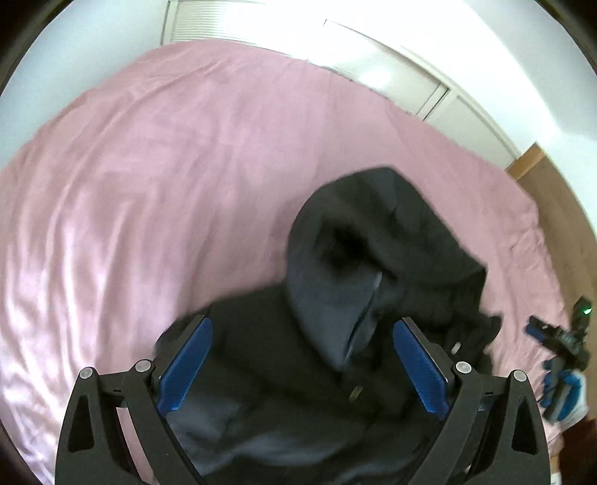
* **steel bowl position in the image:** Not in this picture
